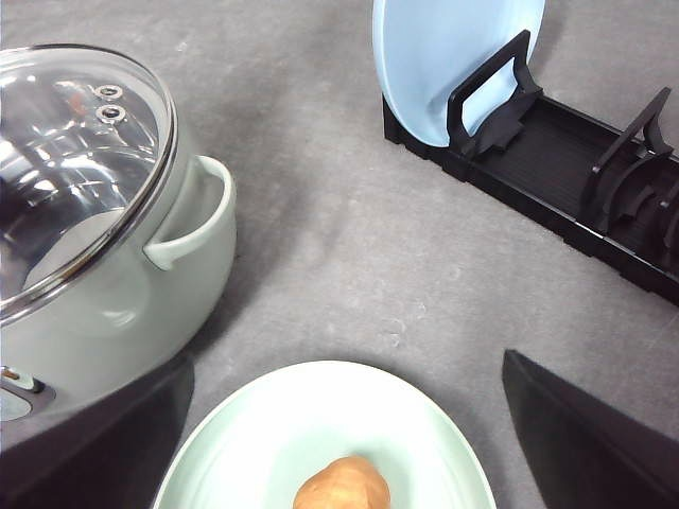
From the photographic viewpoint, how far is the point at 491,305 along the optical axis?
0.360 meters

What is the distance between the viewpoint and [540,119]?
1.466ft

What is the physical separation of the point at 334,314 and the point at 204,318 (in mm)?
96

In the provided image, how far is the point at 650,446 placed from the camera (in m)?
0.080

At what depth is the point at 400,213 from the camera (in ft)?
1.362

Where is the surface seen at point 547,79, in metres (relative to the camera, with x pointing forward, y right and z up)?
(0.484, 0.200, 0.175)

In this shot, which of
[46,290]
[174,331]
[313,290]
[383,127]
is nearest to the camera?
[46,290]

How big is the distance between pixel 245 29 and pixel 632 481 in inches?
24.39

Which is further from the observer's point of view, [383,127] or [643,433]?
[383,127]

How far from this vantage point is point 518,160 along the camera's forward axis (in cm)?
42.4

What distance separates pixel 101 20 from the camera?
632mm

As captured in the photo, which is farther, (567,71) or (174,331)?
(567,71)

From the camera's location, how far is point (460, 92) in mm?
377

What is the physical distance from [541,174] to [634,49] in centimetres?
20.9

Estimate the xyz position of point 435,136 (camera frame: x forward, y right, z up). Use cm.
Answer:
(40.7, 7.4, 9.9)

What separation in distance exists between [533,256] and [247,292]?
0.229 m

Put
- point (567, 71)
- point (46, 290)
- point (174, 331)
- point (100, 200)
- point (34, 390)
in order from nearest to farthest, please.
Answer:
point (46, 290) → point (34, 390) → point (174, 331) → point (100, 200) → point (567, 71)

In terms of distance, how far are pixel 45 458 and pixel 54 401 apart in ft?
0.858

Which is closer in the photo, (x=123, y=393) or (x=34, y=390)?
(x=123, y=393)

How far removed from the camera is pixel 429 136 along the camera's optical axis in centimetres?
40.2

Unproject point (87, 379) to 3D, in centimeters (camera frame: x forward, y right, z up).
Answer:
(29.1, -15.8, -7.6)

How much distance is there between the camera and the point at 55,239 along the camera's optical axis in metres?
0.408
